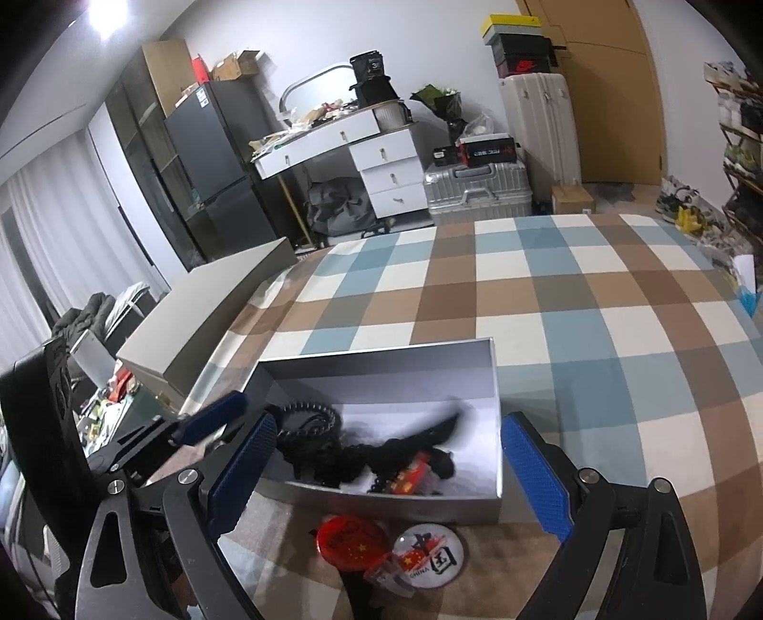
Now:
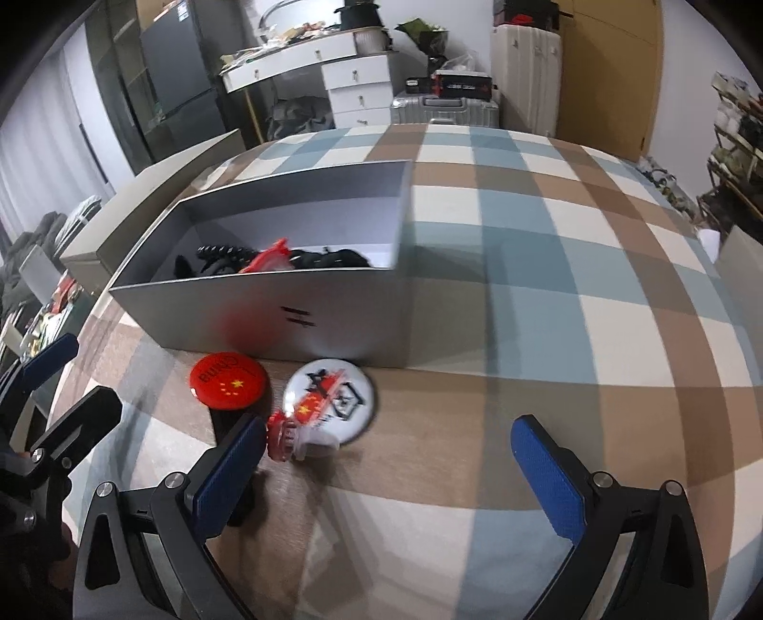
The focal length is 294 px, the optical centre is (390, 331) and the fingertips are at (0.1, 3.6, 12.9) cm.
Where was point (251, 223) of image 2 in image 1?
[336, 384]
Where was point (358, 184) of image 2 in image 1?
[443, 359]
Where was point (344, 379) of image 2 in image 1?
[443, 543]
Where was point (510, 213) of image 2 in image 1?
[574, 339]
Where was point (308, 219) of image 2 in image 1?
[395, 385]
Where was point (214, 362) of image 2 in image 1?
[338, 528]
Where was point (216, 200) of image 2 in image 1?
[298, 364]
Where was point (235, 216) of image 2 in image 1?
[319, 378]
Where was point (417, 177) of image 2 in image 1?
[481, 305]
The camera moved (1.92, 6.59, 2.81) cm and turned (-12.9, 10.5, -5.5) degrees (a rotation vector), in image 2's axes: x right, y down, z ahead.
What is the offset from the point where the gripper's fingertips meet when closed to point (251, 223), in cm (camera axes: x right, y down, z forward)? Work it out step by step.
Match in image 1: (336, 384)
Lens distortion: too large to triangulate
Estimated depth ≈ 19.0 cm
Right of the camera ≈ -10.3 cm
Down from the camera ≈ -8.0 cm
From the fingertips = (right, down, depth) − fingertips = (-10.3, -8.0, 19.0) − (0.1, 3.6, 12.9) = (-10.4, -11.6, 6.1) cm
Between the fingers? no
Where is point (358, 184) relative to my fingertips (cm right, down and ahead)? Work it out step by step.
Match in image 1: (443, 359)
Lens distortion: too large to triangulate
Estimated depth ≈ 16.2 cm
Right of the camera ≈ -1.9 cm
Down from the camera ≈ -8.9 cm
From the fingertips = (right, down, depth) − fingertips = (-1.9, -8.9, 16.2) − (0.1, 3.6, 12.9) = (-2.0, -12.5, 3.3) cm
Between the fingers? no
